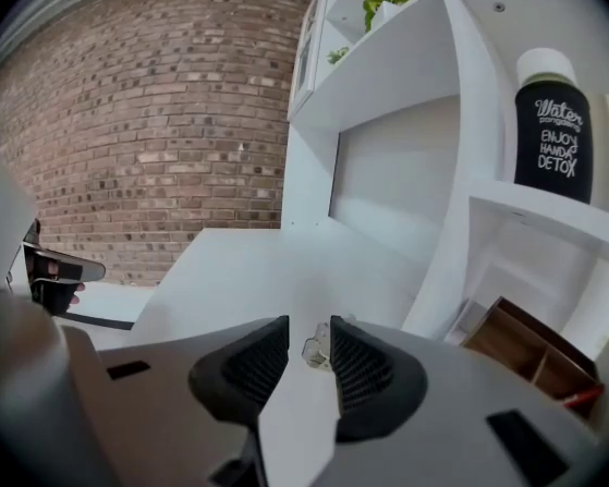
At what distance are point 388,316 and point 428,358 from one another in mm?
274

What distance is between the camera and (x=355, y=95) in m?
0.339

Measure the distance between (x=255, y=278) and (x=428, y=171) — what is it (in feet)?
1.798

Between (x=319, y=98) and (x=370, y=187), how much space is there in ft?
1.241

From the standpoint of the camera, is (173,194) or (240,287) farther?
(173,194)

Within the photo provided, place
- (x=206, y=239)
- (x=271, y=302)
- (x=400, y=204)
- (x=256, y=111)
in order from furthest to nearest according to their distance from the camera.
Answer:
(x=256, y=111), (x=206, y=239), (x=400, y=204), (x=271, y=302)

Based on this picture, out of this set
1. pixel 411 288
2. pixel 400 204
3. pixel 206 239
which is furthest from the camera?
pixel 206 239

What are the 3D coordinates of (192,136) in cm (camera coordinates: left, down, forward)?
(52.5, -48.8, 59.7)

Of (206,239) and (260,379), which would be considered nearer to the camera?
(260,379)

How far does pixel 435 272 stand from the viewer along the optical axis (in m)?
0.115

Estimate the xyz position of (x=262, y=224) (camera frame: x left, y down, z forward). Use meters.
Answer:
(0.229, -0.098, 0.867)

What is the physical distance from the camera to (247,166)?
0.734 meters

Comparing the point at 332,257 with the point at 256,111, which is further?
the point at 256,111

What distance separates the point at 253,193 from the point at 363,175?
20.97 inches

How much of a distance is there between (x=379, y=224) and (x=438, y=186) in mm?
256

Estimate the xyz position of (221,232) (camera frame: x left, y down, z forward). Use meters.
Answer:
(0.351, -0.044, 0.659)

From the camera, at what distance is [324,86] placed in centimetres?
32.1

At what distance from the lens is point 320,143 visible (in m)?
0.666

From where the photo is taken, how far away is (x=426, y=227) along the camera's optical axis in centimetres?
40.3

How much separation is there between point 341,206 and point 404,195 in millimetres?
384

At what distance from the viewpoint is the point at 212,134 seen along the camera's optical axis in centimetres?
62.5

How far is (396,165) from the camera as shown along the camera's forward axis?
1.580 feet

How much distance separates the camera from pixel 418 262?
431 mm
